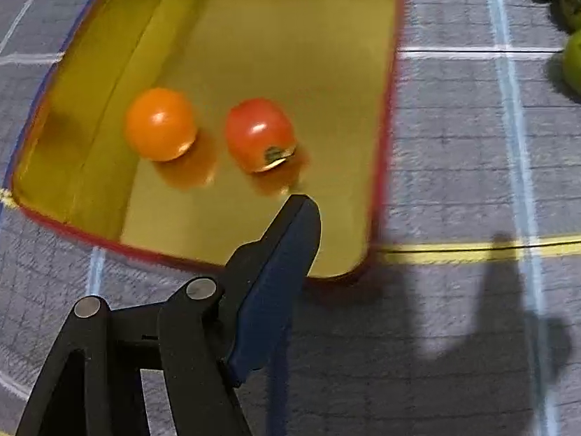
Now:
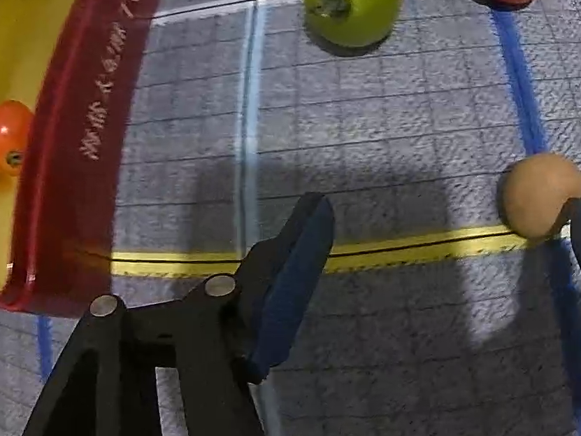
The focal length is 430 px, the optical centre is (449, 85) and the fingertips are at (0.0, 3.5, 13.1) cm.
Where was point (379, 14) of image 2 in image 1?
out of view
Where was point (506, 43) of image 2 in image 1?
out of view
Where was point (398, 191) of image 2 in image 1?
out of view
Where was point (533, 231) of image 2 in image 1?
out of view
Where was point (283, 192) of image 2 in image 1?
[553, 197]
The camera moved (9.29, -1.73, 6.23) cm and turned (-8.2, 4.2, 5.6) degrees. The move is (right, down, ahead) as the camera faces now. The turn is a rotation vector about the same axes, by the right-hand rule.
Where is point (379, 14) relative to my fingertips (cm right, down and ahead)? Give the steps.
Match in image 1: out of view, so can't triangulate
Estimated depth ~ 14.5 cm
Right of the camera = (x - centre x) * depth / focal length = (379 - 449) * 14.5 / 430 = -2.4 cm
Down from the camera = (y - centre y) * depth / focal length = (14 - 85) * 14.5 / 430 = -2.4 cm
Offset = (right, down, depth) - fingertips = (-2.4, -2.4, 14.5) - (0.0, 3.5, 13.1) = (-2.4, -5.9, 1.4) cm
Between the fingers? no
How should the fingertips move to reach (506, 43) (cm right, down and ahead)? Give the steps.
Match in image 1: out of view, so can't triangulate
Estimated depth ~ 17.0 cm
Right of the camera = (x - centre x) * depth / focal length = (506 - 449) * 17.0 / 430 = 2.3 cm
Down from the camera = (y - centre y) * depth / focal length = (43 - 85) * 17.0 / 430 = -1.7 cm
Offset = (right, down, depth) - fingertips = (2.3, -1.7, 17.0) - (0.0, 3.5, 13.1) = (2.3, -5.2, 3.9) cm
Between the fingers? no
